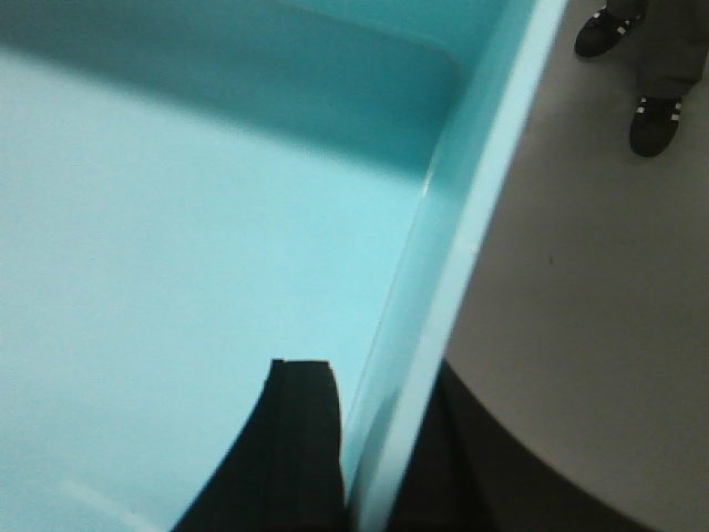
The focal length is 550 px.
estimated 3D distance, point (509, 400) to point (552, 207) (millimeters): 430
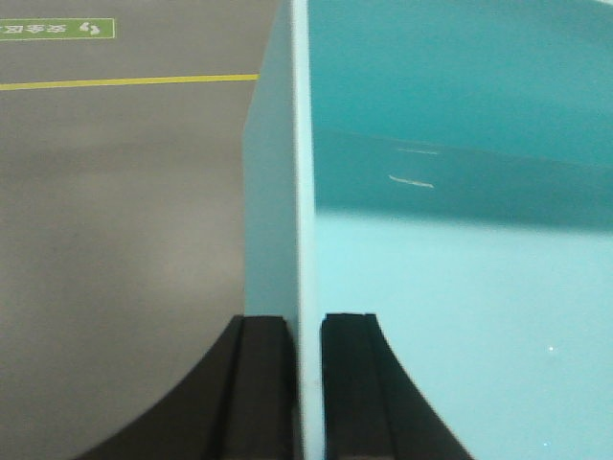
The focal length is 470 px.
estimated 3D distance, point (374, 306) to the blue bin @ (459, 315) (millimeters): 57
